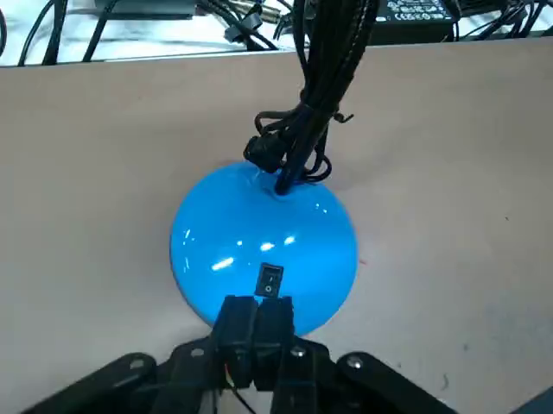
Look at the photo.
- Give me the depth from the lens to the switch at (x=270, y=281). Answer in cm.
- I'd say 20.7 cm.
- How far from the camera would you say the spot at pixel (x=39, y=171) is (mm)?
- 239 mm or so.
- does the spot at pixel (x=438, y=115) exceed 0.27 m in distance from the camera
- yes
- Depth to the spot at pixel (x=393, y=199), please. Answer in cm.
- About 30.2 cm.
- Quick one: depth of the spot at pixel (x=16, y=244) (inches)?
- The spot at pixel (x=16, y=244) sits about 8.5 in away.
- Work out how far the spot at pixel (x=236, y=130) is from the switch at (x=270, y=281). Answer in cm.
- Looks like 14.8 cm.
